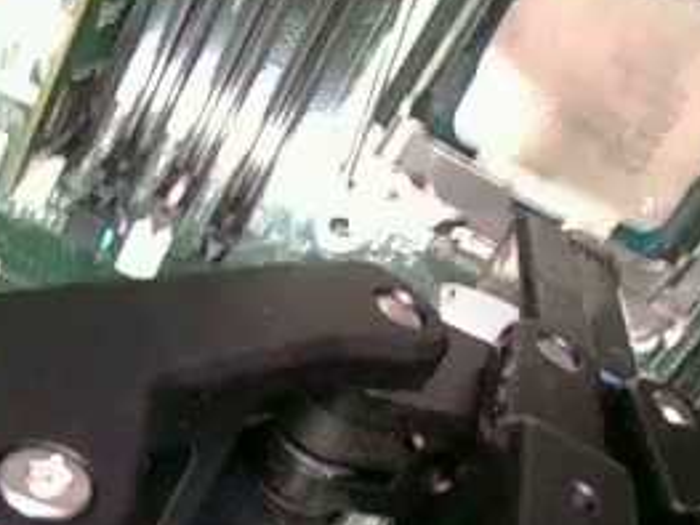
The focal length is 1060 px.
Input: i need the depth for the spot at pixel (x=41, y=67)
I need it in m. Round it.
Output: It's roughly 0.20 meters from the lens.
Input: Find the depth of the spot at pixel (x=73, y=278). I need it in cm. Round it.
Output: That's 21 centimeters.
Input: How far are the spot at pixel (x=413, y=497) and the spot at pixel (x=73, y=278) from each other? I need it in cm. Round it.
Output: roughly 12 centimeters
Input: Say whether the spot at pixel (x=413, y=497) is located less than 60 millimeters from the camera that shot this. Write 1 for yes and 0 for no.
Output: 0
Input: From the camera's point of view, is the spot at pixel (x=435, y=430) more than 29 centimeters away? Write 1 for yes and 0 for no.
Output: 0
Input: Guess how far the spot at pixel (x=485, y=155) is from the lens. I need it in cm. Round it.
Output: 19 centimeters, roughly.
